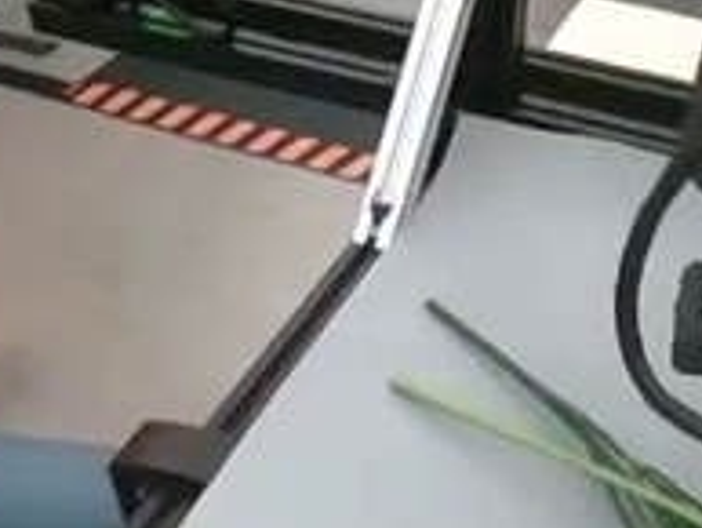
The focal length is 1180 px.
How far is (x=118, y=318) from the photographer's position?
181.3 centimetres

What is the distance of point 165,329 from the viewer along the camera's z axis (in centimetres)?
178.8

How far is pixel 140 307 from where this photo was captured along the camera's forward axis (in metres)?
1.83

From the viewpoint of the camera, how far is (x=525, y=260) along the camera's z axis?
1.781 ft

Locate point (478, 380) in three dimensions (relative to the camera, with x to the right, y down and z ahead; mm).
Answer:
(53, 49, 483)

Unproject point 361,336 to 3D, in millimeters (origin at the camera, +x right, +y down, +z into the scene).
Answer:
(6, 32, 509)

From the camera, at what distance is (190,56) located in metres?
0.70

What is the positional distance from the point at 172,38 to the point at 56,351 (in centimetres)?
113.1

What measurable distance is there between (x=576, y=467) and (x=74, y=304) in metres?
1.48

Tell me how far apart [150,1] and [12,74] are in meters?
1.79

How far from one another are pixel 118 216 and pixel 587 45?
4.625ft

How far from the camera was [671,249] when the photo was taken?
54.1 cm

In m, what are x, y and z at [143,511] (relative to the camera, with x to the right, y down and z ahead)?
(-0.078, 0.094, 0.447)

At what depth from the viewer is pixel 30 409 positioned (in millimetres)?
1664

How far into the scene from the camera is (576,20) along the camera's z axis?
2.419 feet

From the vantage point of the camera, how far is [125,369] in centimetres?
172.5
